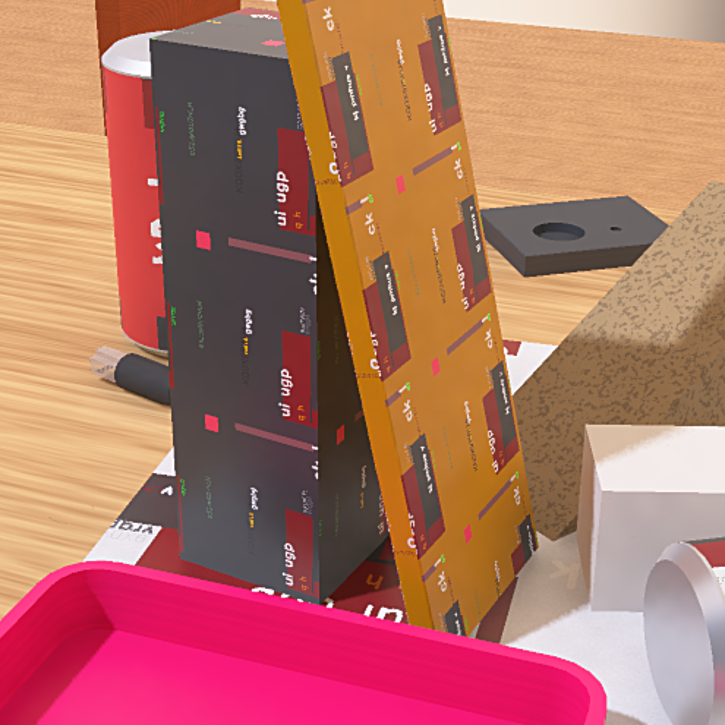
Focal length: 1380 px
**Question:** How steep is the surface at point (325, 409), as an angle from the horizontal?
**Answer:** Around 90 degrees.

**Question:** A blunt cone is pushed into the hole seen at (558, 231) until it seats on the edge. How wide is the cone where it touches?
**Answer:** Around 26 millimeters.

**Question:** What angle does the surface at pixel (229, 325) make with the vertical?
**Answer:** Around 0 degrees.

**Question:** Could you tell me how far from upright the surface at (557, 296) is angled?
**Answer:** Around 90 degrees.

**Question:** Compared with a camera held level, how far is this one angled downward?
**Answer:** Around 26 degrees.

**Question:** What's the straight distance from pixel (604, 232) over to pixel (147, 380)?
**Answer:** Around 258 millimeters.

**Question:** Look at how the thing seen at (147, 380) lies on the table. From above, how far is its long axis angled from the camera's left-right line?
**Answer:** Around 37 degrees.

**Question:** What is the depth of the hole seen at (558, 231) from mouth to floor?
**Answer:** Around 5 millimeters.

